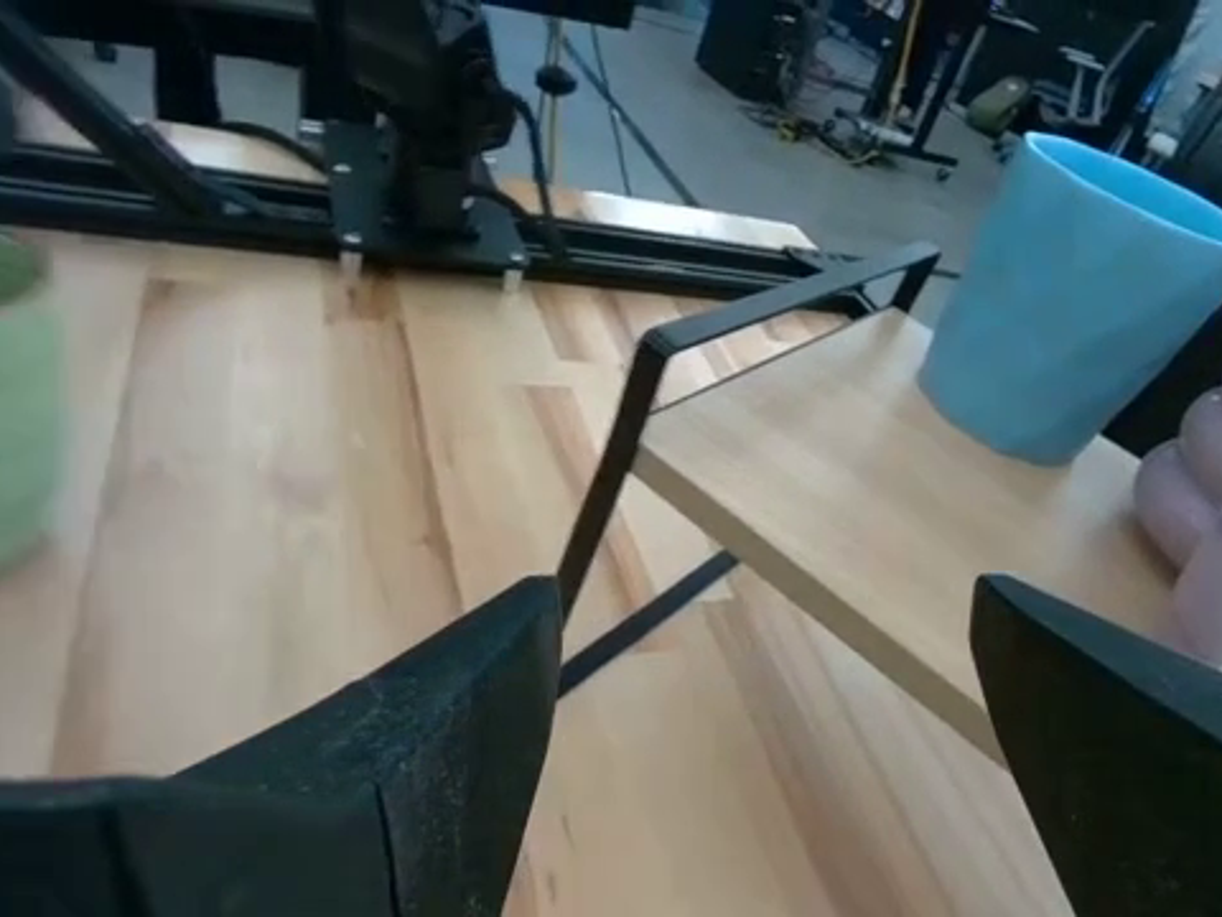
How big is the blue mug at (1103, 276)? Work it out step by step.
Real size ≈ 11.9 cm
Opposite edges: (1014, 455), (1154, 175)
Size in pixels = √((1154 - 1014)² + (455 - 175)²) = 313 px
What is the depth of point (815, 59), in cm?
473.3
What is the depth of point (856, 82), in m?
4.86
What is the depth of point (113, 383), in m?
0.40
